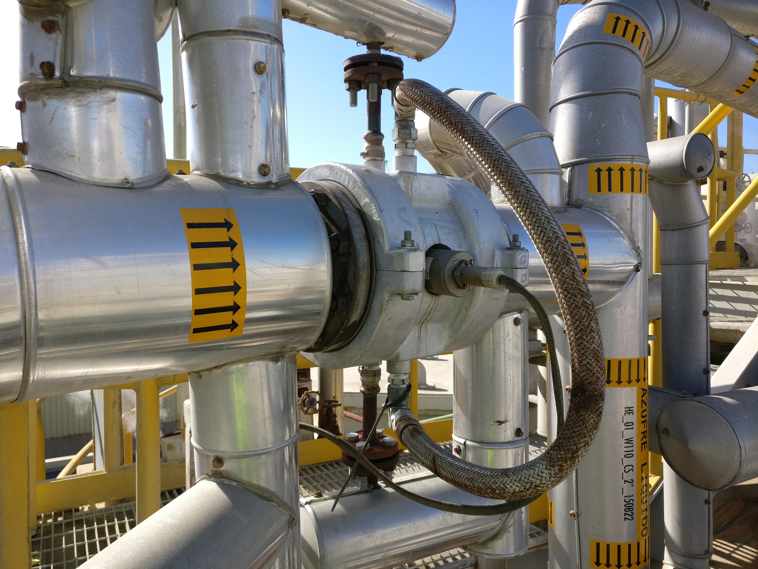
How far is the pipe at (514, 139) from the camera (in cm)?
120.3
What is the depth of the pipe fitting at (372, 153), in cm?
88.8
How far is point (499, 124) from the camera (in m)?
1.135
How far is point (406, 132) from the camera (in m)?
0.910
